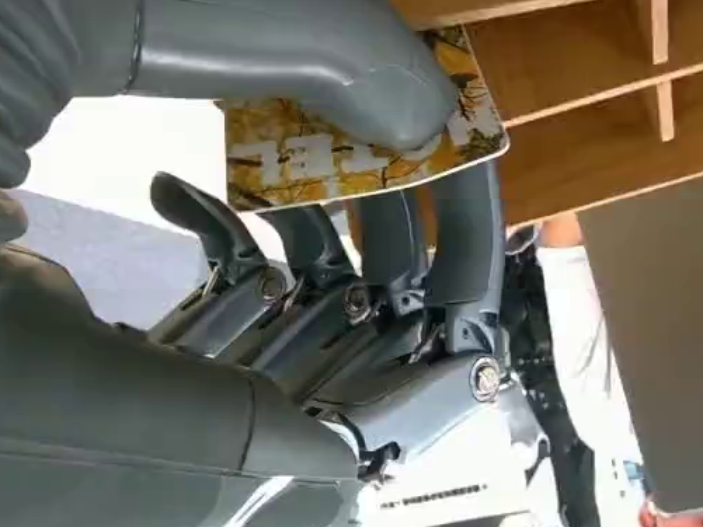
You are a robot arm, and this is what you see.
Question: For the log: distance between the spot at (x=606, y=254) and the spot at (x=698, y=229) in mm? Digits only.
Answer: 42

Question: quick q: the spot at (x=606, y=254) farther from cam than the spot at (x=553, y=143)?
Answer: yes

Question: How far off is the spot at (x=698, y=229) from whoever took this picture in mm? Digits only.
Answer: 256

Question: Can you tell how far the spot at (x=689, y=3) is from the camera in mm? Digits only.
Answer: 135

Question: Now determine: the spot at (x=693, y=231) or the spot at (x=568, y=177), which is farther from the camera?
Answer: spot at (x=693, y=231)

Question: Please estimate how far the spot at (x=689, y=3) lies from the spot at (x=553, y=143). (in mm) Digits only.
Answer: 57

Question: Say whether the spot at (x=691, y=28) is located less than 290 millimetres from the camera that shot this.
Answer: yes

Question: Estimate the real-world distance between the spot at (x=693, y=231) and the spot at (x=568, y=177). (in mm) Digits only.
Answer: 119

